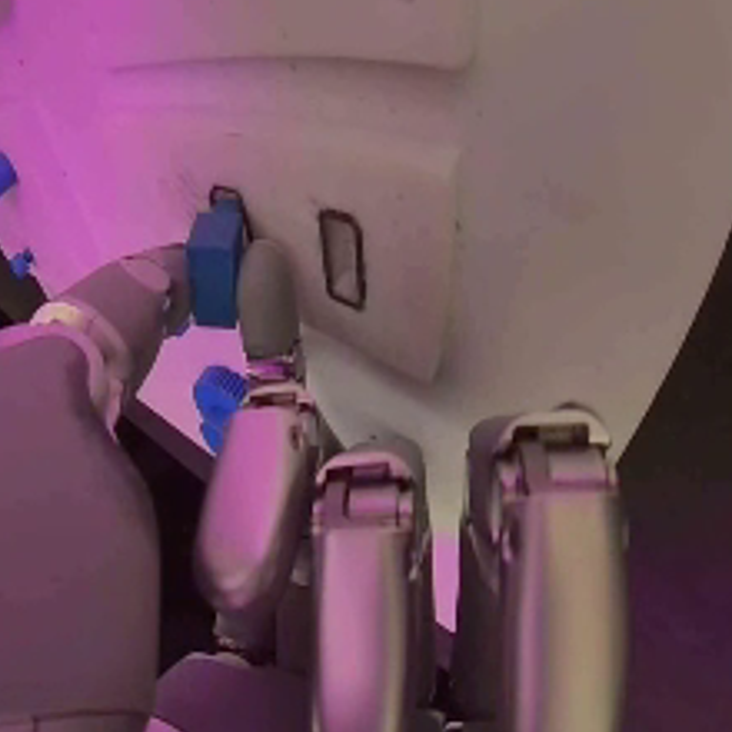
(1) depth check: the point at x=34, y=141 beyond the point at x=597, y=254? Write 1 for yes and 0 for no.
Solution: 1
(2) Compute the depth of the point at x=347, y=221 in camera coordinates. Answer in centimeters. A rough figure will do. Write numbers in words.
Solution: eleven centimetres
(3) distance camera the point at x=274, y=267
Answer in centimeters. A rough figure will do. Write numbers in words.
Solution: twelve centimetres
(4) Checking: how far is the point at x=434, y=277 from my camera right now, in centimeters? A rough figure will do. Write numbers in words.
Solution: eleven centimetres
